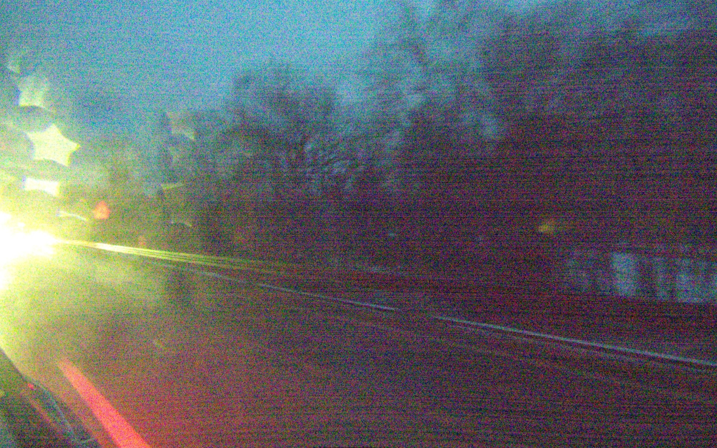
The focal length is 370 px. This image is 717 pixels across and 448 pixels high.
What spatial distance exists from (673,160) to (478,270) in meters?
14.1

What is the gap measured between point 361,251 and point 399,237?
168 inches

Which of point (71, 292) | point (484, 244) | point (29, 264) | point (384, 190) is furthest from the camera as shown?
point (384, 190)

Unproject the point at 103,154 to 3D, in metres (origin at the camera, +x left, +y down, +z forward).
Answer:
(50.94, -13.64, 76.05)

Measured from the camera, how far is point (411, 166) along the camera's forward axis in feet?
98.7

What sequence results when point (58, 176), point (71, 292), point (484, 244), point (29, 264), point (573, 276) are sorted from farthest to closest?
point (484, 244), point (573, 276), point (58, 176), point (29, 264), point (71, 292)

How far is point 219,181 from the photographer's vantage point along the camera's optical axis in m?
52.2

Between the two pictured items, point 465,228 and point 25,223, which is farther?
point 25,223

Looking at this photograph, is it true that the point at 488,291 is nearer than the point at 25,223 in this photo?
Yes

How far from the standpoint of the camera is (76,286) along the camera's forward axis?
10.3m

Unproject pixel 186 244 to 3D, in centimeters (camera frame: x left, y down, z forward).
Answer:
(2191, 281, 4892)

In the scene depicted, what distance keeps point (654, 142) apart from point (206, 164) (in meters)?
48.1

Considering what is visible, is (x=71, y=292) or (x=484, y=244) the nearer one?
(x=71, y=292)

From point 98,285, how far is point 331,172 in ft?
161

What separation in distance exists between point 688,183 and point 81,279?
4890 centimetres

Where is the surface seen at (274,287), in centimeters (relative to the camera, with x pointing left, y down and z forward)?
(519, 417, 2461)

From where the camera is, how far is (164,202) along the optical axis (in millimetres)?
62793

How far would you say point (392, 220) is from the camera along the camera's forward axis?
3968cm

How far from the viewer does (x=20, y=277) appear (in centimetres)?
1194

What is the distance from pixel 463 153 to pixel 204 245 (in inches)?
1443

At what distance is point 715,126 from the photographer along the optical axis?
23455 mm

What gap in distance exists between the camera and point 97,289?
9.75 metres

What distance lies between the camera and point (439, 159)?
31.1 metres
